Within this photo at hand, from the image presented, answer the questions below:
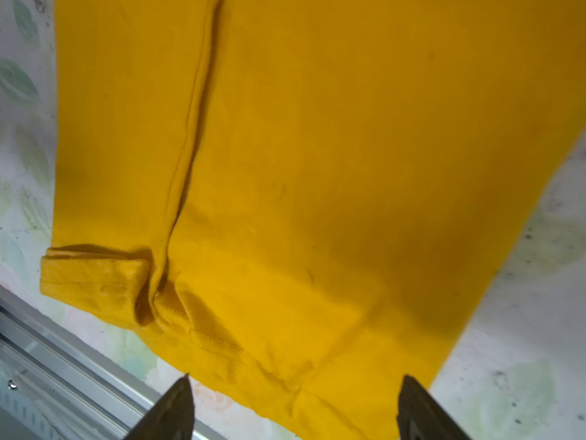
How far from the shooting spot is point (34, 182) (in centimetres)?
18.6

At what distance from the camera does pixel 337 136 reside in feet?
0.39

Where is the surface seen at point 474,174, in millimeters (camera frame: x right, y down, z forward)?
(67, -15, 106)

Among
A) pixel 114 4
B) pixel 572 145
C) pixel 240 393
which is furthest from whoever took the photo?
pixel 240 393

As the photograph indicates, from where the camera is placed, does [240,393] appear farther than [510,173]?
Yes

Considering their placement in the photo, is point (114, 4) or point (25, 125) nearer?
point (114, 4)

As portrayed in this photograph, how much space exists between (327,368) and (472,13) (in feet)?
0.49

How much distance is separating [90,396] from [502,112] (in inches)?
12.41

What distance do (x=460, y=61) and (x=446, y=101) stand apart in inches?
0.48

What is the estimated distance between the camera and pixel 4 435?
29.3 centimetres

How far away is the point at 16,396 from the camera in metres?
0.26

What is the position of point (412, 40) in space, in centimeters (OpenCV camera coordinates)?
(4.2, -5.9, 10.1)

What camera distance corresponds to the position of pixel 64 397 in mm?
240

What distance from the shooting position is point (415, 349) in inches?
4.92

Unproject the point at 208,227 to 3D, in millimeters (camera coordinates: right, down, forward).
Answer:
(-43, 4, 147)

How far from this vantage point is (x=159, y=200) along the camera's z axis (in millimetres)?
151

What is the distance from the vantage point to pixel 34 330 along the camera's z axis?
229 mm

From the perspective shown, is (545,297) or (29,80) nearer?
(545,297)

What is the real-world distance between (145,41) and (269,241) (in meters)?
0.10

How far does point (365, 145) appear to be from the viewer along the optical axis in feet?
0.38

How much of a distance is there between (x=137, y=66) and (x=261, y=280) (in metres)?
0.11

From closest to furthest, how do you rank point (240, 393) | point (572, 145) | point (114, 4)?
1. point (572, 145)
2. point (114, 4)
3. point (240, 393)

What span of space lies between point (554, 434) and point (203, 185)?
0.620 ft
